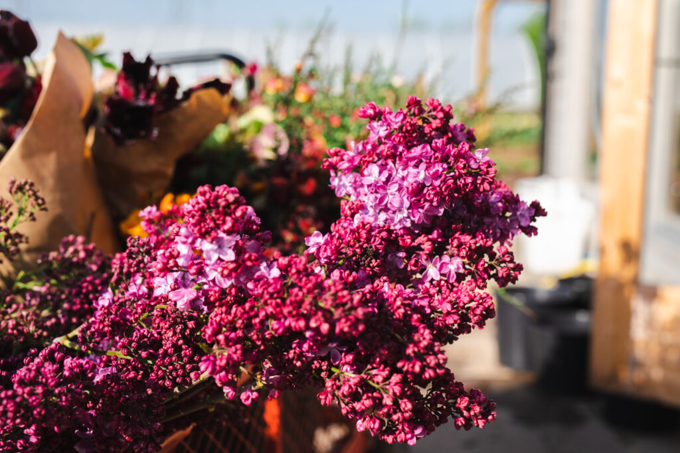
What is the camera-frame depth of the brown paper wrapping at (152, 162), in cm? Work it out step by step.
Edges: (92, 158), (230, 107)
Physical span across the line of sight ≈ 27.9 cm
Apparent span = √((230 − 92)² + (158 − 107)²) = 147 px
Focal length ≈ 560 px
Depth = focal length × physical span / apparent span = 560 × 27.9 / 147 = 106.3 cm
